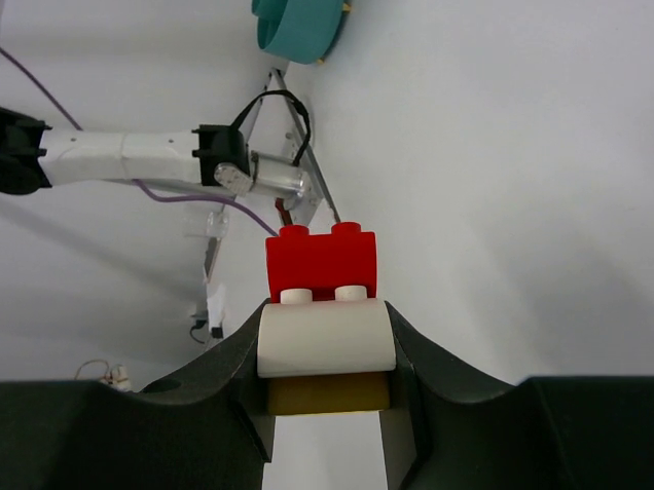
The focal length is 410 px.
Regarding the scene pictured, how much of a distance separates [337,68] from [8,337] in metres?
1.274

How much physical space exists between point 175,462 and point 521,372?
28.7 cm

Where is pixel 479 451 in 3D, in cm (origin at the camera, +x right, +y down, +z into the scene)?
(2.0, 2.7, 5.1)

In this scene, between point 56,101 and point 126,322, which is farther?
point 126,322

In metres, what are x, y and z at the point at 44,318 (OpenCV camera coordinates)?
(-0.849, 0.223, 1.219)

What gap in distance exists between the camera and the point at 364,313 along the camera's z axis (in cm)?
10.4

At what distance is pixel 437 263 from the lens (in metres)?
0.371

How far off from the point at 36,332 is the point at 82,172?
0.980 metres

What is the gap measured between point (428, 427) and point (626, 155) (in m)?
0.255

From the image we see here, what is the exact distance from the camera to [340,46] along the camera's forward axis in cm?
59.9

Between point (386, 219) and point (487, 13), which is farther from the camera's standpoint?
point (386, 219)

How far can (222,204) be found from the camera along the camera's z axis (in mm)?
1036

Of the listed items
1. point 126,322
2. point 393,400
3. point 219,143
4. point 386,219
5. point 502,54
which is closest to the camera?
point 393,400

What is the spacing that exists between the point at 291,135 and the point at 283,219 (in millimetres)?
148

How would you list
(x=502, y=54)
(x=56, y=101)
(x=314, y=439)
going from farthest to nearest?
(x=56, y=101)
(x=314, y=439)
(x=502, y=54)

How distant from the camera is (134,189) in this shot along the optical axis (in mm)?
1024

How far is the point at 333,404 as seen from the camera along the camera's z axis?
10.1cm

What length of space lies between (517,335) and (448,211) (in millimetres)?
126

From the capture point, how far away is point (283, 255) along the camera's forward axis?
11.6 cm

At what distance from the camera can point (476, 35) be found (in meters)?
0.360

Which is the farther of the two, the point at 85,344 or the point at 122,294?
the point at 85,344

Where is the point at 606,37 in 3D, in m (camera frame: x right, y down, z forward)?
(0.183, -0.136, 0.259)

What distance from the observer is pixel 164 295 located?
131.8 cm
